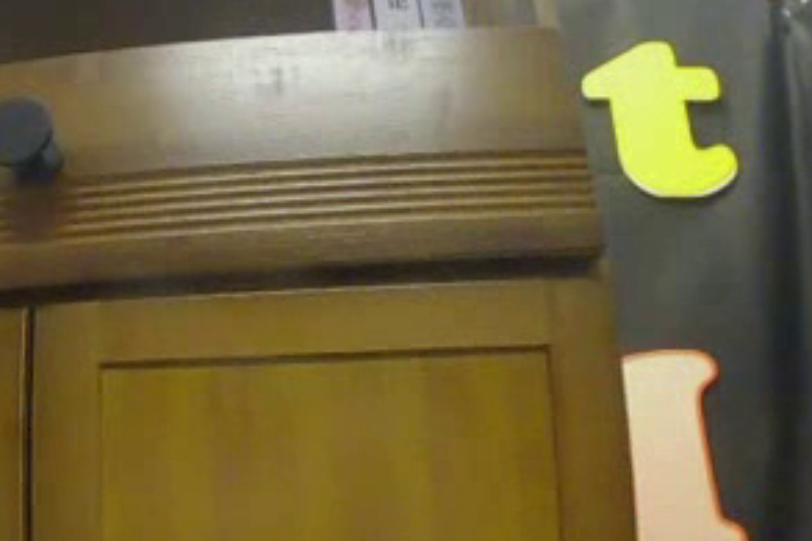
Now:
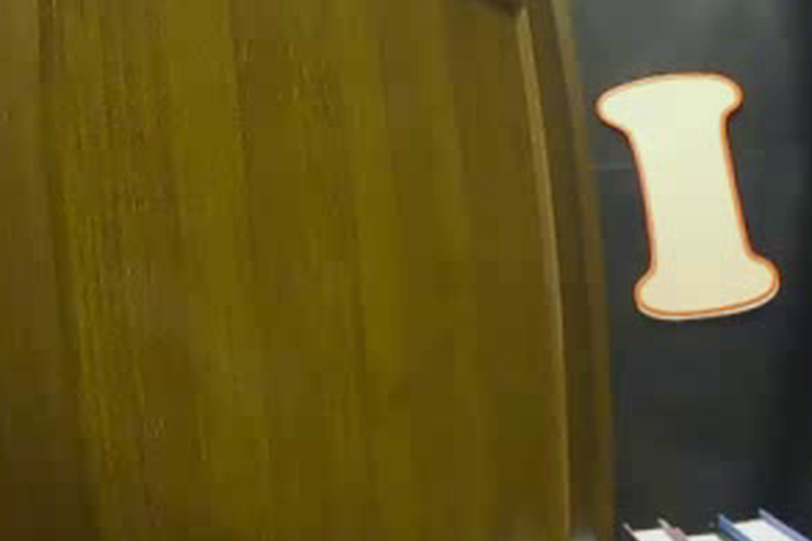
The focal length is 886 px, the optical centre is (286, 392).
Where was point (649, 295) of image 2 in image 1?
out of view
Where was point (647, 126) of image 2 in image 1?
[634, 402]
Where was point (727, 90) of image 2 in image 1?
[703, 364]
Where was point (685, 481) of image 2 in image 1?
out of view
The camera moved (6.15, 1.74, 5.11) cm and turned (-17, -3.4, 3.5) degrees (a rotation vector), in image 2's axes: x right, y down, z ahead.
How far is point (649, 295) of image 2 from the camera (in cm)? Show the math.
In image 1: out of view, so can't triangulate
Estimated depth ≈ 96.5 cm
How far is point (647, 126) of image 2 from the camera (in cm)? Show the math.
In image 1: (634, 402)
Lens distortion: too large to triangulate
Estimated depth ≈ 93.8 cm
